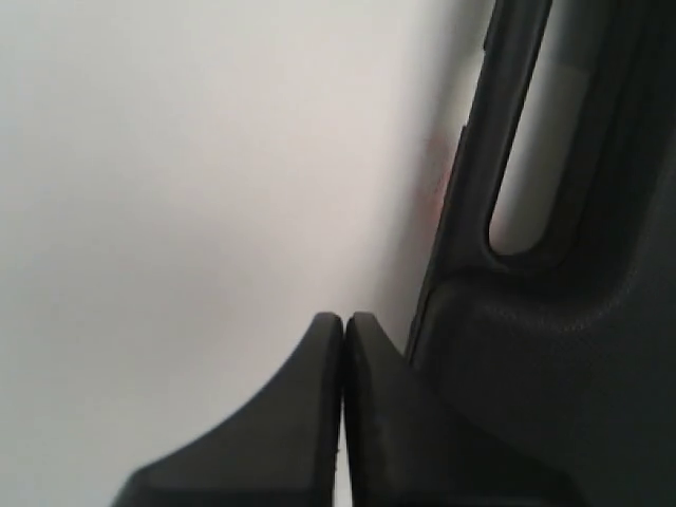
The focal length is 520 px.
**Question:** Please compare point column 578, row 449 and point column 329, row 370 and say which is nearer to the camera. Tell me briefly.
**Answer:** Closer: point column 329, row 370

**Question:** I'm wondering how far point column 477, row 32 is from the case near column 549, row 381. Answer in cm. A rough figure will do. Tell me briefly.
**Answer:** About 12 cm.

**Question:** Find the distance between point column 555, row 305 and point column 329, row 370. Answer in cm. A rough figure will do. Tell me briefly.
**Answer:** Approximately 8 cm.

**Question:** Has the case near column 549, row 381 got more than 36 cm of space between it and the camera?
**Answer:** No

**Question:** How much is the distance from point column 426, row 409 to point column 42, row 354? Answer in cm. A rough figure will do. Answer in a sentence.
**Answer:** It comes to 20 cm.

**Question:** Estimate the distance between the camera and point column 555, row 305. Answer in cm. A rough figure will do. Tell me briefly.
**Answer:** Somewhere near 15 cm.

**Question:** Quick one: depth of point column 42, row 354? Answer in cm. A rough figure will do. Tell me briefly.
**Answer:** About 22 cm from the camera.

